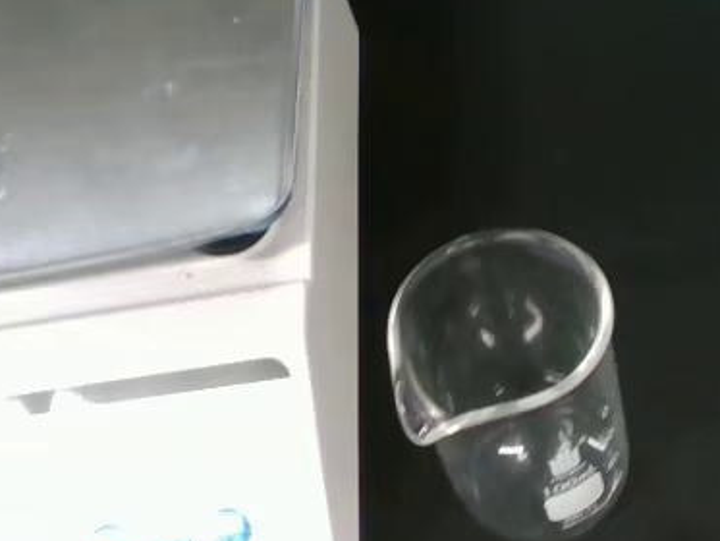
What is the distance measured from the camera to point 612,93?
0.403 meters

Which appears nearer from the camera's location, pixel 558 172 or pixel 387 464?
pixel 387 464

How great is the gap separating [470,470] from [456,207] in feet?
0.414

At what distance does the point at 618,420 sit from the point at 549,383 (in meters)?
0.024

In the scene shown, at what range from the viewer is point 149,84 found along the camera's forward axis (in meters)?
0.357

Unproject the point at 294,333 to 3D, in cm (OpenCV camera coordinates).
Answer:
(-1.7, 1.6, 30.8)

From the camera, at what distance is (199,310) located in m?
0.316

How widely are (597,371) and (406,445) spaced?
0.326 feet

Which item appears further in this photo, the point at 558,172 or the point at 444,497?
the point at 558,172

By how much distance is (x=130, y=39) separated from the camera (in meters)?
0.371

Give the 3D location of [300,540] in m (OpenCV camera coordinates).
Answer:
(-0.015, 0.069, 0.298)

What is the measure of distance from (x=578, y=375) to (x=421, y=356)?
44mm

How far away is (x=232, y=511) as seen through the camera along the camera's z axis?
30.3 cm

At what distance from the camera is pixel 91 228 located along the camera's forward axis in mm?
327

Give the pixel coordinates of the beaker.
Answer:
[514, 387]

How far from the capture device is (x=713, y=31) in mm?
408

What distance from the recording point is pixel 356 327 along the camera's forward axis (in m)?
0.358

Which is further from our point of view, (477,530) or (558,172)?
(558,172)
